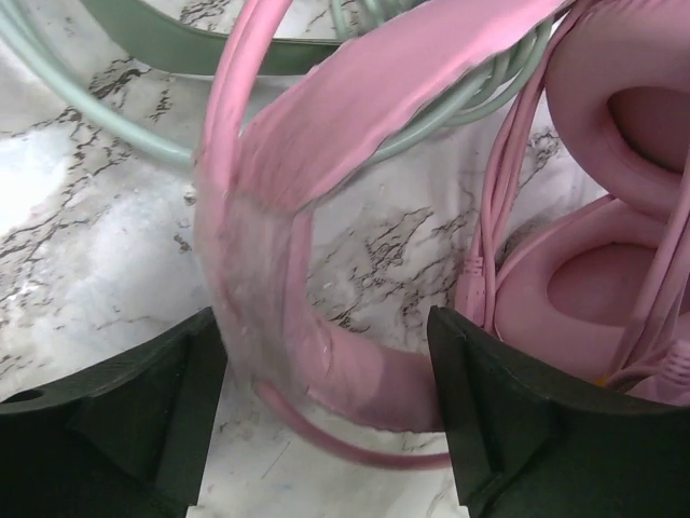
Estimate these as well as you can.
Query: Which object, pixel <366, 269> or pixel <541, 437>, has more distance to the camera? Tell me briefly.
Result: Pixel <366, 269>, it's more distant.
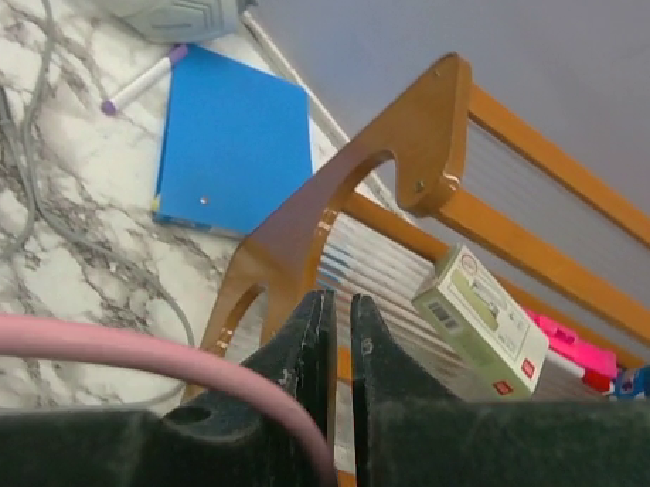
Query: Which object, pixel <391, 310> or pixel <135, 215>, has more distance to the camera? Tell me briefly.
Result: Pixel <135, 215>, it's more distant.
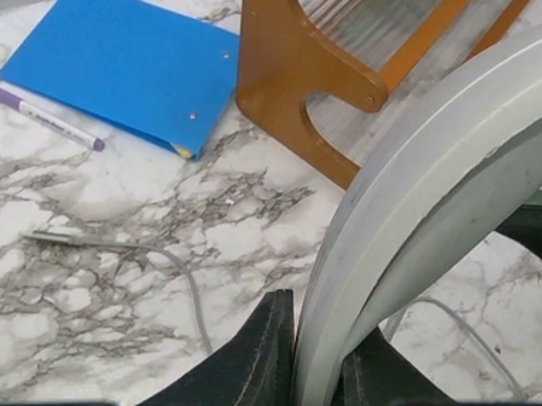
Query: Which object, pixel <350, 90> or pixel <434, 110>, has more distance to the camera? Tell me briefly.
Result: Pixel <350, 90>, it's more distant.
